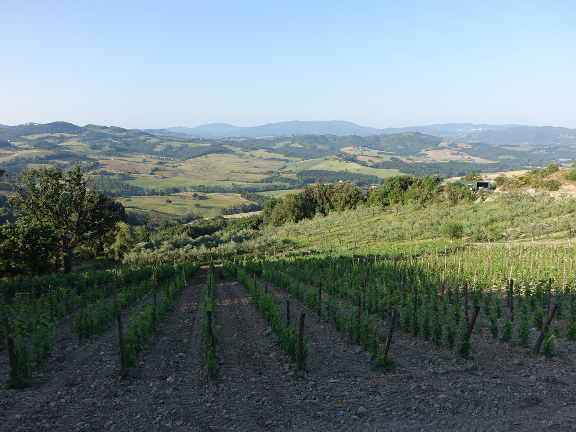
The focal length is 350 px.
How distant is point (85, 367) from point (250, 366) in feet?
13.5

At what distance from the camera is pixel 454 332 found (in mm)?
9602

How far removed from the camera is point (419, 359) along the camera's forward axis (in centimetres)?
925

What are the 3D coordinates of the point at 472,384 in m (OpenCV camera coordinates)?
(4.06, 3.72, 7.72)

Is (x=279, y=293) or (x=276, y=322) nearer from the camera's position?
(x=276, y=322)

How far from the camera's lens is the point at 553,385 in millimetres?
7453

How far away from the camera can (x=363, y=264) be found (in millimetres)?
24688

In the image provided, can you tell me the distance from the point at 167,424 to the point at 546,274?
1888 centimetres

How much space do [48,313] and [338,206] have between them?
6377cm

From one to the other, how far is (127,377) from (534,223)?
36789 mm

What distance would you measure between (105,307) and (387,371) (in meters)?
11.0

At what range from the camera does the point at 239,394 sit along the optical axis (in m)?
7.51

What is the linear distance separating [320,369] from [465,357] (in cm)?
379

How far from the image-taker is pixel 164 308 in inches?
574

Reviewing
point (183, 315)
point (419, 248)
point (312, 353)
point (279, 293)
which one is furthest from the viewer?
point (419, 248)

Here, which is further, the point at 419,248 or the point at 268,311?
the point at 419,248

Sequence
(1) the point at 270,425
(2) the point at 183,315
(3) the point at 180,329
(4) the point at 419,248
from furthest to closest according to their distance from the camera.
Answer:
(4) the point at 419,248, (2) the point at 183,315, (3) the point at 180,329, (1) the point at 270,425

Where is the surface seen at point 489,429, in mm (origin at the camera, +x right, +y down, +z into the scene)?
(3557, 3760, 6160)

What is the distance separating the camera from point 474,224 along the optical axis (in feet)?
125

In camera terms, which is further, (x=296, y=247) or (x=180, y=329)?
(x=296, y=247)

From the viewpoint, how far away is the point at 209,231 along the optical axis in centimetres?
7156

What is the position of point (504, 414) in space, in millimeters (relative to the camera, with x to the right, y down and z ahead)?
(4066, 3724, 6559)

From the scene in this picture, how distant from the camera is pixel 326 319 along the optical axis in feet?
44.4
